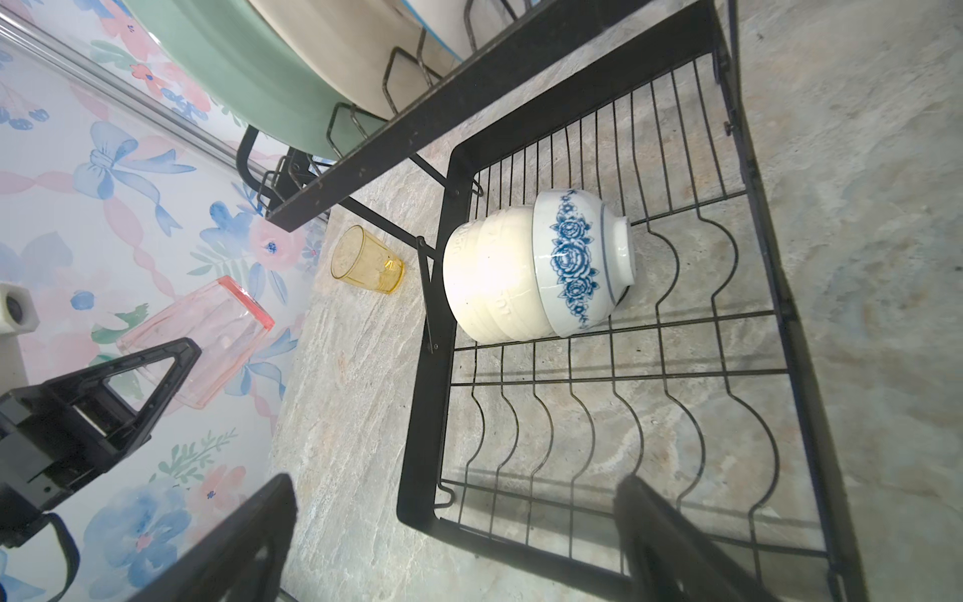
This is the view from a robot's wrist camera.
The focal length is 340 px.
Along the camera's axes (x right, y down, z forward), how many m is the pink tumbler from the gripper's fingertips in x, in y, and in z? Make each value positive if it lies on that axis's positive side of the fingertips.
[-0.202, -0.040, 0.197]
